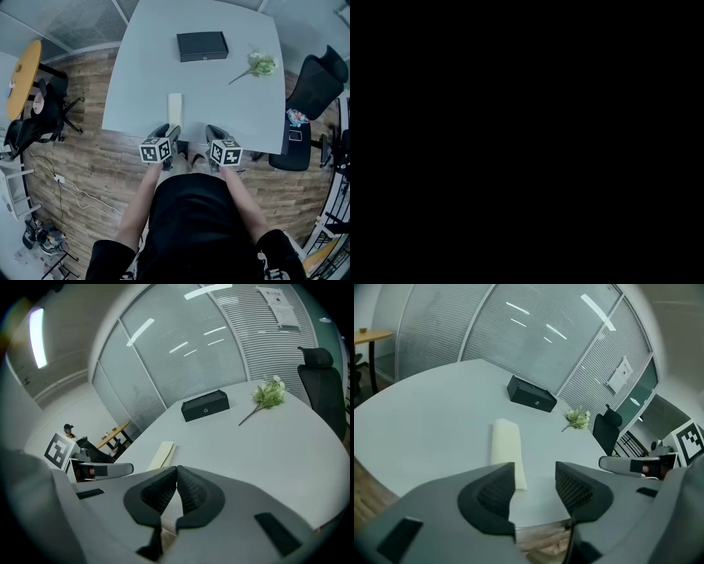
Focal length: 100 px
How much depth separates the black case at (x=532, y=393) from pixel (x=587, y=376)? 55.1 cm
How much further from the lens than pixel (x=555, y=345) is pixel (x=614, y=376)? 20.8 cm
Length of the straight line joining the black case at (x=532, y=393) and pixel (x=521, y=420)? 14.9 cm
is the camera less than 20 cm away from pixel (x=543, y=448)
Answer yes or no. no
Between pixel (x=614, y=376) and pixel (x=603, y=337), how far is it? 55.1 cm
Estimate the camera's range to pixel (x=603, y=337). 67.8 cm
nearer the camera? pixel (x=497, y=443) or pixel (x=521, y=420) pixel (x=497, y=443)
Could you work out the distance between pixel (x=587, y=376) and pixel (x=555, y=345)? 53.2 cm
